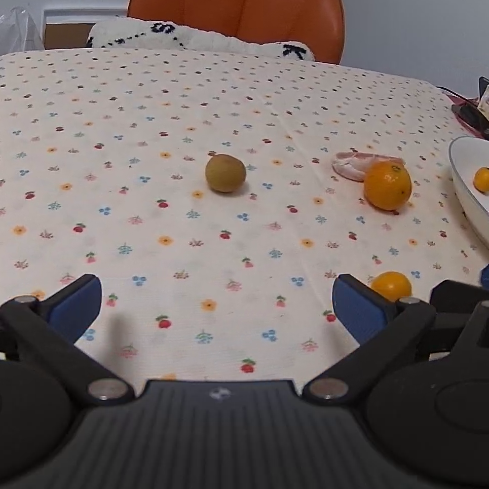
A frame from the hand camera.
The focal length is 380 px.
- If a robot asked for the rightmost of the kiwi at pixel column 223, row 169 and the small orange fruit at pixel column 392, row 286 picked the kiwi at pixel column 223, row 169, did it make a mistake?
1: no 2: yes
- 2
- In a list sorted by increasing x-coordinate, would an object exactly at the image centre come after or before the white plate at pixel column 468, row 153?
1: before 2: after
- 1
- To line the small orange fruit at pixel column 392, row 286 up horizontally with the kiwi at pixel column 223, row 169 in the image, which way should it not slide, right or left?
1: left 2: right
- 2
